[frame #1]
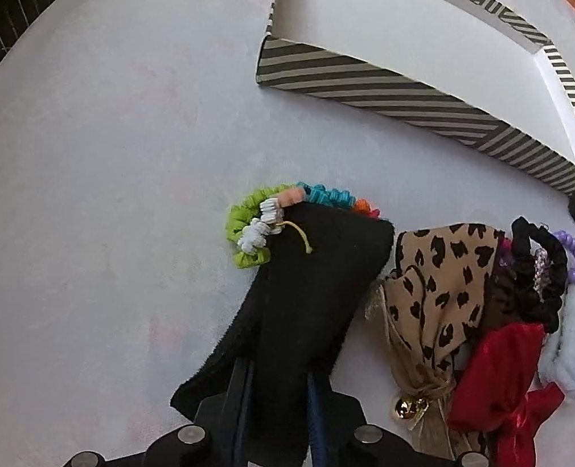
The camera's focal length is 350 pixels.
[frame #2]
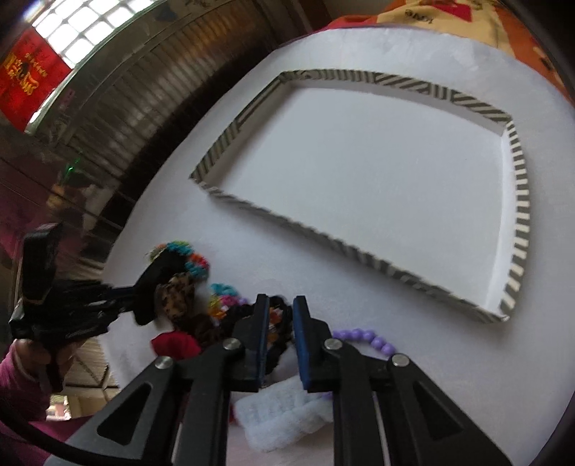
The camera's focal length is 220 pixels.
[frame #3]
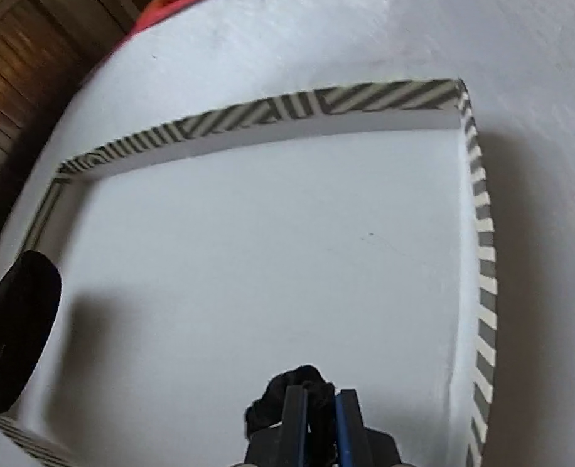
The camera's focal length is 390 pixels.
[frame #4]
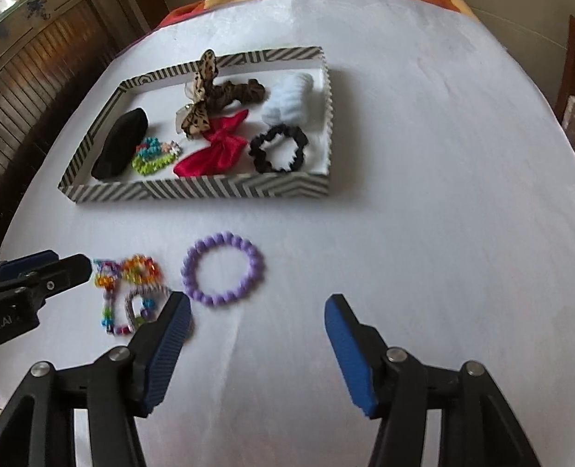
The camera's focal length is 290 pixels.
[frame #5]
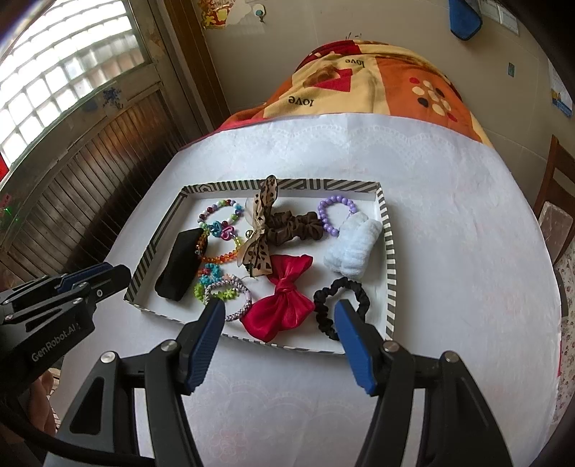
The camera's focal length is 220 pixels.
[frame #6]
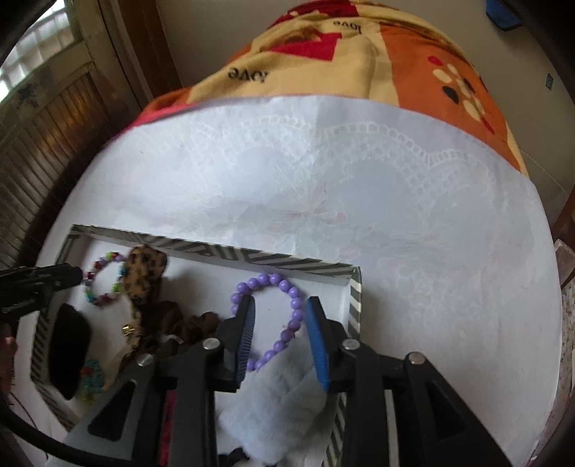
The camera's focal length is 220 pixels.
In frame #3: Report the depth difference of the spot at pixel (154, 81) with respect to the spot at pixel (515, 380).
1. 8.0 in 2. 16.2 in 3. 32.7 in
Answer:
1
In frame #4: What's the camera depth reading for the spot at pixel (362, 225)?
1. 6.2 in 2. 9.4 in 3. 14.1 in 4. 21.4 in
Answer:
2
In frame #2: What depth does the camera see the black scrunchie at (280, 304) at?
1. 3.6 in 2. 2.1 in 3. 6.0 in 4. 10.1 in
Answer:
3
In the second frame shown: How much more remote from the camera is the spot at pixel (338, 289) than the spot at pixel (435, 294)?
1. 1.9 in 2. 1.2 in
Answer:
1
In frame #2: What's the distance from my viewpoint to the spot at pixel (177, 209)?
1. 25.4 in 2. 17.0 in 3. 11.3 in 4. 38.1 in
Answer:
3
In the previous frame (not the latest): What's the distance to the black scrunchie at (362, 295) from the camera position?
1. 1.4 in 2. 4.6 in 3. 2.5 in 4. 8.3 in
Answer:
4
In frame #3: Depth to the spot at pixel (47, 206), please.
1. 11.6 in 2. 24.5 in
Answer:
1
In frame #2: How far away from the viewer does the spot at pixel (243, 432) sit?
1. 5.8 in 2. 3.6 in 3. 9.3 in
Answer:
1
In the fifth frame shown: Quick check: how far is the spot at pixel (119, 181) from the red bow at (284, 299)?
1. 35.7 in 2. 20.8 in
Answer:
2
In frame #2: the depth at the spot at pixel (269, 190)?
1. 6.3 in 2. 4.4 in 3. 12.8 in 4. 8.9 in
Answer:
4
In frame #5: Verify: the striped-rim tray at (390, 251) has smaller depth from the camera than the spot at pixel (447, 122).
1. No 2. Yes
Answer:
2
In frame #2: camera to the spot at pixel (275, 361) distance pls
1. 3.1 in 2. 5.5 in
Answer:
2
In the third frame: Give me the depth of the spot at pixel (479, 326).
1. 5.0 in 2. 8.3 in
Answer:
1
